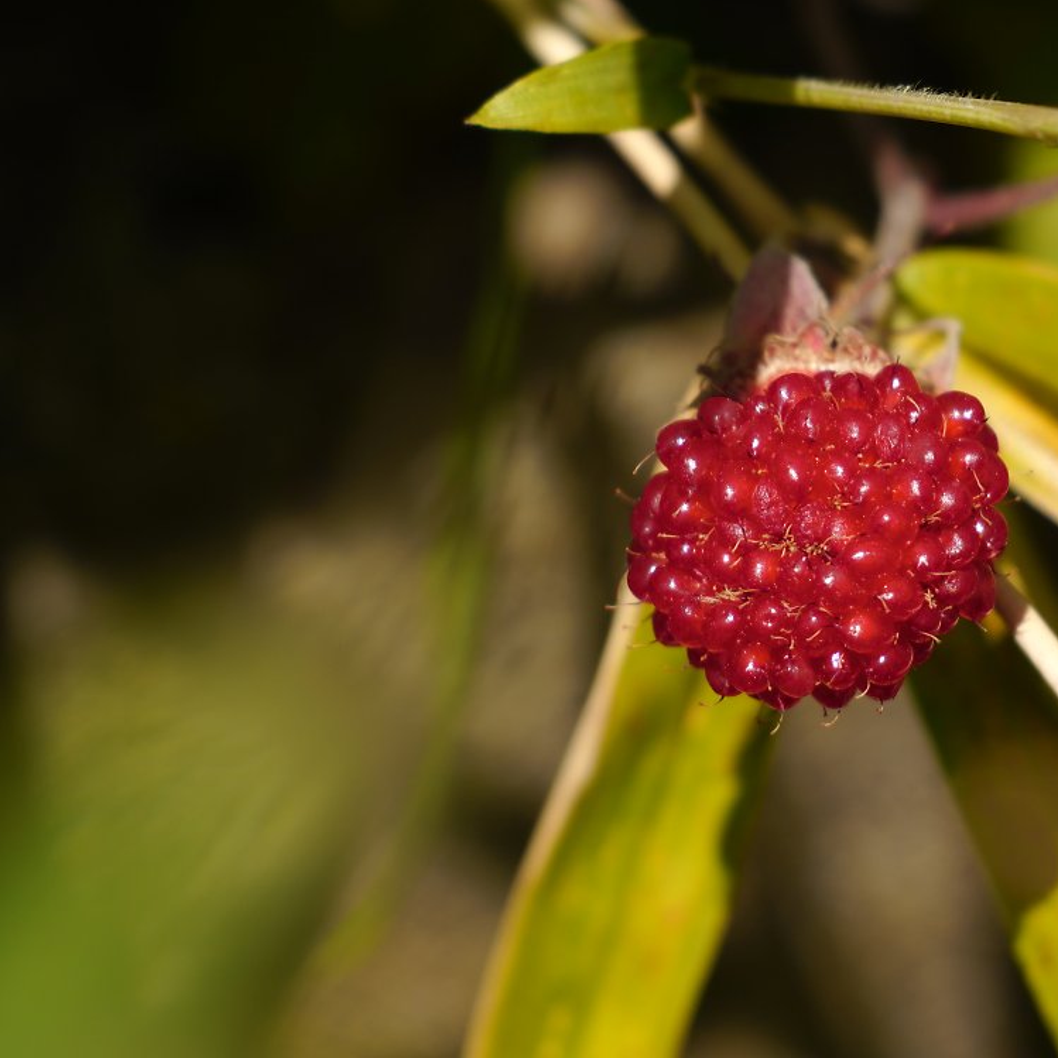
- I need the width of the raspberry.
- From the image, the width of the raspberry is estimated at 0.6 in.
